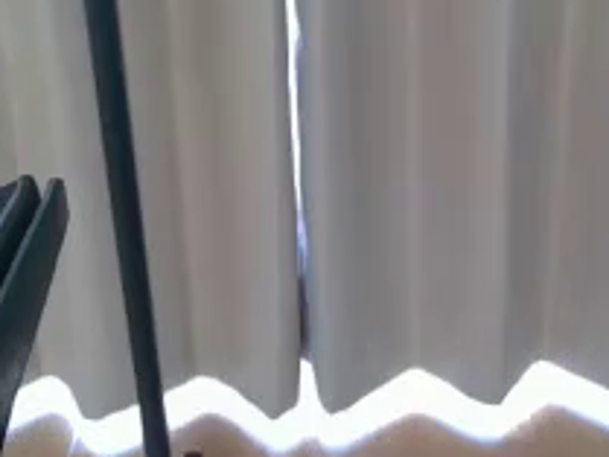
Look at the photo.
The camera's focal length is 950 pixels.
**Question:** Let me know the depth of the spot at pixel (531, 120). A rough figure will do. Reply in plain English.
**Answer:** From the viewpoint of this photo, the spot at pixel (531, 120) is 949 mm away.

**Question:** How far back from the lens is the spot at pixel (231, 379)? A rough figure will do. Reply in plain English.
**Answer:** Measured from the camera, the spot at pixel (231, 379) is 1152 mm away.

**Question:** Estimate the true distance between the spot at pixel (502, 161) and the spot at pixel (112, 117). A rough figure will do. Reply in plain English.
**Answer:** Measured in 3D, the distance from the spot at pixel (502, 161) to the spot at pixel (112, 117) is 444 mm.

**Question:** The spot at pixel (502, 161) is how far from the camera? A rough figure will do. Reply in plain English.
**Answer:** The spot at pixel (502, 161) appears at a camera distance of 962 mm.

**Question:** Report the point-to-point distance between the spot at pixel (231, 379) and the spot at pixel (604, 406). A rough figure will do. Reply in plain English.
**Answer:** Straight-line distance, the spot at pixel (231, 379) to the spot at pixel (604, 406): 449 mm.

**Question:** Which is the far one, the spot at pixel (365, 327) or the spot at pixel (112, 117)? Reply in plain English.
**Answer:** Ranking the spot at pixel (365, 327) and the spot at pixel (112, 117) by depth, the farther comes out as the spot at pixel (365, 327).

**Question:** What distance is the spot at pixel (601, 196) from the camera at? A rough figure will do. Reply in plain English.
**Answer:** The depth of the spot at pixel (601, 196) is 1000 mm.

